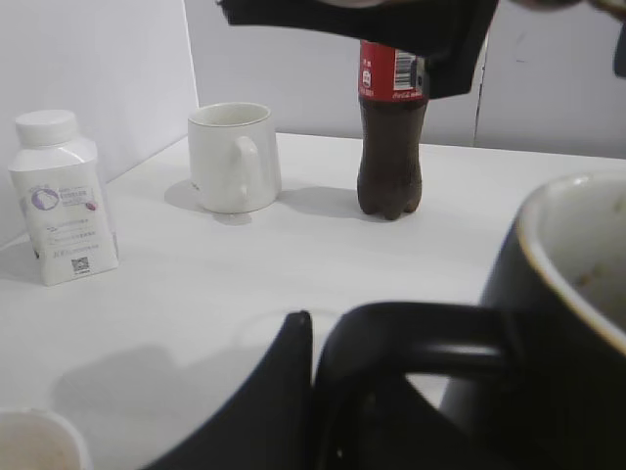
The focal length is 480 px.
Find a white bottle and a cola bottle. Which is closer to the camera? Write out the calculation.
White bottle: pixel (60, 190), depth: about 34.9 cm
Cola bottle: pixel (392, 75), depth: about 40.3 cm
Depths: 34.9 < 40.3
Closer to the camera: white bottle
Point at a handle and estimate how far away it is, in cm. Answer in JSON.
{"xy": [379, 342], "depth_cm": 7.6}
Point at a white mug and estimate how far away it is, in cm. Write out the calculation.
Location: (233, 152)
Opposite edges: (190, 163), (276, 152)
Size in pixels = sqrt((276 - 190)^2 + (163 - 152)^2) = 87 px
Physical size: about 8.5 cm
Distance = focal length * physical size / size in pixels = 480 * 8.5 / 87 = 46.9 cm
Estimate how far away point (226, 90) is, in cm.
72.5
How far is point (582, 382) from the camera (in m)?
0.065
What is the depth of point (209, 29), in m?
0.690
